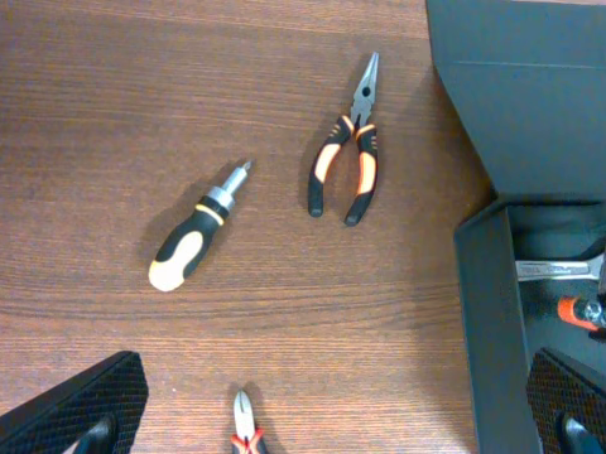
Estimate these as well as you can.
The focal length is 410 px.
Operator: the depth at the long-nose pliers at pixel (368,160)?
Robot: 33.4cm.
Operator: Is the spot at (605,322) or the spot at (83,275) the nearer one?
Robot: The spot at (605,322).
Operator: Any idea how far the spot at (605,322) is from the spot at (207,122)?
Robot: 34.2cm.
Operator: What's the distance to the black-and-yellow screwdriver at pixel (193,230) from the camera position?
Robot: 30.4cm.
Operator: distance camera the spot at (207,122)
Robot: 35.8cm.
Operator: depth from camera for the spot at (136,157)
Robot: 34.8cm.
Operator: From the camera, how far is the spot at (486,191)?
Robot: 35.0cm.
